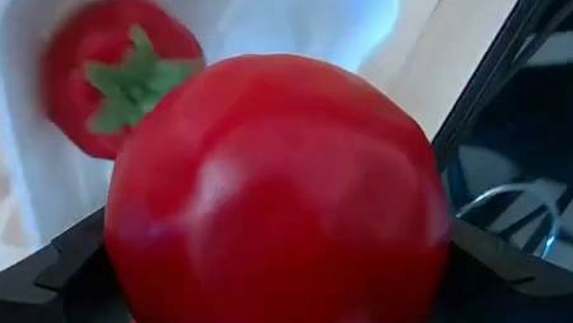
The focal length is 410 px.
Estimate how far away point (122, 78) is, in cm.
14.4
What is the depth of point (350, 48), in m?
0.232
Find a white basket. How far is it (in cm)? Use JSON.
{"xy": [364, 5], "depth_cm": 22.5}
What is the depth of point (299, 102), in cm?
6.8
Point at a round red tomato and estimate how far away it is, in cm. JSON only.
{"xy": [273, 207], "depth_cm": 6.5}
